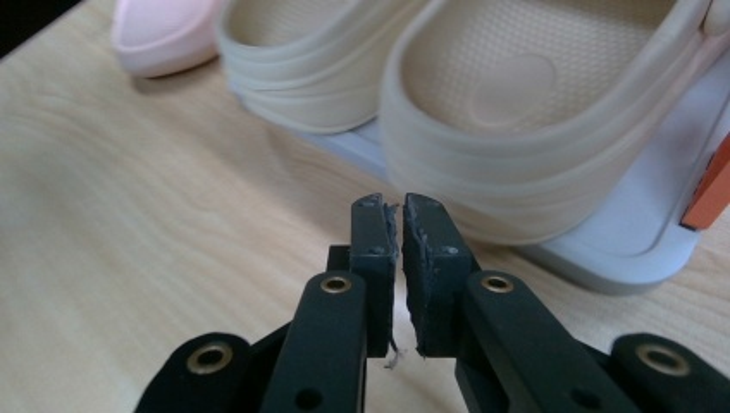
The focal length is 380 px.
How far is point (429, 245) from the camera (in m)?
0.08
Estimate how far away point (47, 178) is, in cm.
23.7
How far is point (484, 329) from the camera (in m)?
0.06
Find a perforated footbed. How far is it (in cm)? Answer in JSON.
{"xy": [513, 62], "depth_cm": 14.1}
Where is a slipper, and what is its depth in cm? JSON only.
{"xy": [532, 86], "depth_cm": 13.4}
